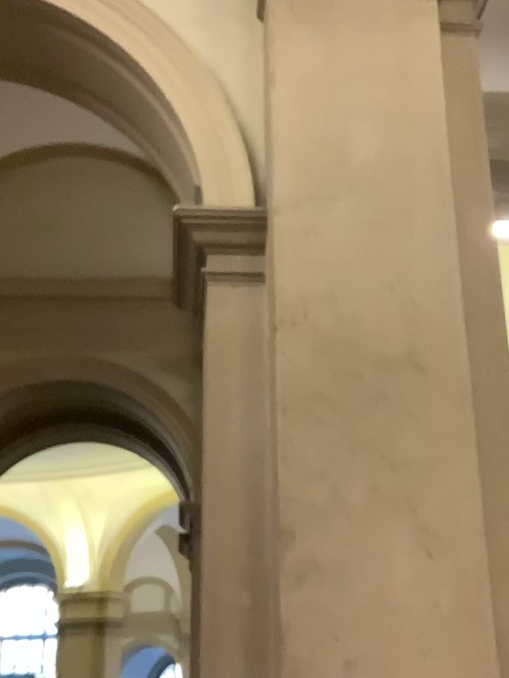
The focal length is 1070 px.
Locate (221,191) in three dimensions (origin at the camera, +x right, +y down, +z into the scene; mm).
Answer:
(-98, -445, 3219)

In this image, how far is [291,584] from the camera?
2.76 metres

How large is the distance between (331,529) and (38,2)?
1.95m

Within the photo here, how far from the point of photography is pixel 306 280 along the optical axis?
9.72 feet

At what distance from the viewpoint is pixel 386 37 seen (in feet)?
10.7

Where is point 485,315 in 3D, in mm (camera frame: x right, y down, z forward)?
(676, -67, 3101)

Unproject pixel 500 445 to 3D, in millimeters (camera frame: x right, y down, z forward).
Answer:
(697, 301, 3021)

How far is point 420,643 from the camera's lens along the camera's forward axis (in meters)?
2.63

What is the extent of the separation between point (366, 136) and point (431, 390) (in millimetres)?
797

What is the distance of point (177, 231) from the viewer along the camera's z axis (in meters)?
3.24

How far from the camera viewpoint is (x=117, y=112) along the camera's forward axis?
146 inches

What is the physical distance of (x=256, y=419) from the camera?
292cm

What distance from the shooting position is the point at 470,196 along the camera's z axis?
3.17 metres

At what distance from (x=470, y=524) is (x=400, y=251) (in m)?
0.77

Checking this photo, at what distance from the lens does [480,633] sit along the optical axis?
2.68 metres
